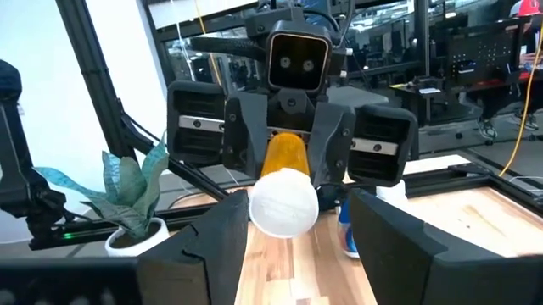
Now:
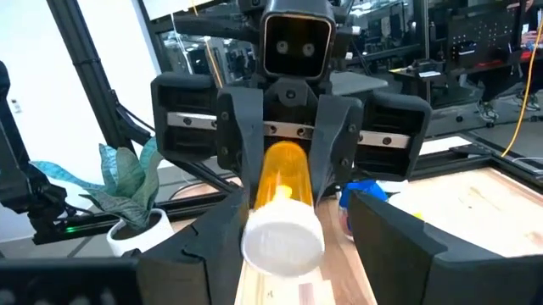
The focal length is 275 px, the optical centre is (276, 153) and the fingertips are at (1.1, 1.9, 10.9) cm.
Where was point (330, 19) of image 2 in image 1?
[327, 39]
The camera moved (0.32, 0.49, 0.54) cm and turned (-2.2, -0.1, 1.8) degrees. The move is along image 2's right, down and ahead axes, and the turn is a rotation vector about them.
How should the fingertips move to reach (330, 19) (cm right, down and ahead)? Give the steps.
Same point in image 1: (327, 39)
Lens distortion: small
Corrected for the turn = (327, 39) rotated by (2.2, 0.1, -1.8) degrees = (325, 25)
Shift in y = 25 - 19 = 6 px, too small to triangulate
Depth ~ 16.5 cm
Right of the camera = (x - centre x) * depth / focal length = (330 - 276) * 16.5 / 275 = 3.2 cm
Down from the camera = (y - centre y) * depth / focal length = (19 - 153) * 16.5 / 275 = -8.0 cm
From the fingertips = (right, down, depth) - fingertips = (3.2, -8.0, 16.5) - (1.1, 1.9, 10.9) = (2.1, -9.9, 5.6) cm
Would the fingertips close on that exact spot? no
